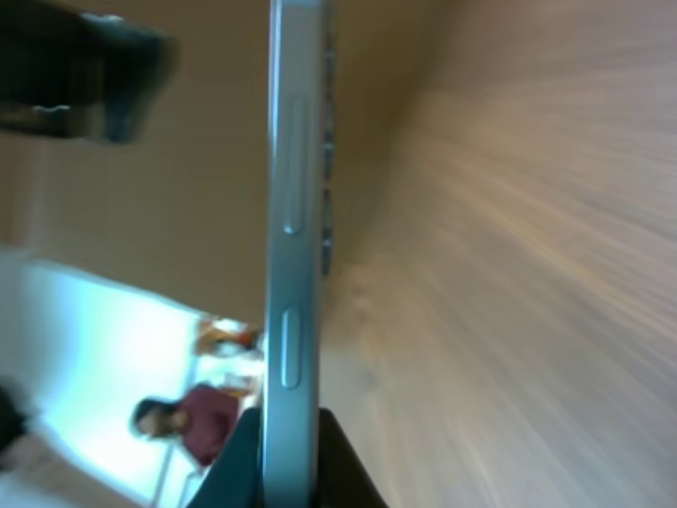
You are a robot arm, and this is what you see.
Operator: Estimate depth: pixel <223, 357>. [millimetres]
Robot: 2325mm
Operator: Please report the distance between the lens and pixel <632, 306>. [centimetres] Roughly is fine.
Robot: 26cm
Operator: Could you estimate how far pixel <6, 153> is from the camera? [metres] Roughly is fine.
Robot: 0.76m
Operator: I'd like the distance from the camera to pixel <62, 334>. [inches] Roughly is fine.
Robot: 110in
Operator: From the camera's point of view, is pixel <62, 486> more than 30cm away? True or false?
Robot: True
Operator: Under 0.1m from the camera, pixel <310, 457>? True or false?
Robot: True
